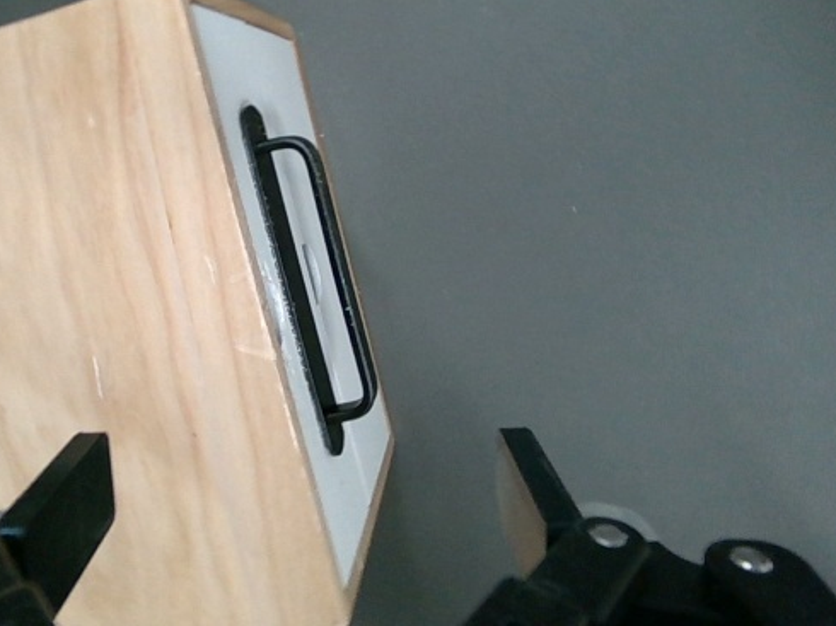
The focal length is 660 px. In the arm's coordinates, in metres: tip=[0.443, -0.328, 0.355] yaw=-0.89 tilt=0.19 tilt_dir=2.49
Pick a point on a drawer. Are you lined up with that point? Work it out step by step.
Drawer: at (48, 251)
Spot straight below the gripper: (422, 240)
Gap right in the picture ≈ -0.176 m
Gap up in the picture ≈ 0.028 m
Picture right, in the arm's axes = (cos(yaw), sin(yaw)) = (cos(-0.89), sin(-0.89)) = (0.629, -0.777)
Picture up, in the arm's axes = (-sin(yaw), cos(yaw)) = (0.777, 0.629)
Move = gap right · picture right + gap up · picture up = -0.176 · (0.629, -0.777) + 0.028 · (0.777, 0.629) = (-0.089, 0.154) m
Target = tip + move = (0.443, -0.328) + (-0.089, 0.154) = (0.354, -0.174) m
Length of the move = √((-0.089)² + 0.154²) = 0.178 m
Lined up (within 0.02 m)? 0.178 ≥ 0.02, so no
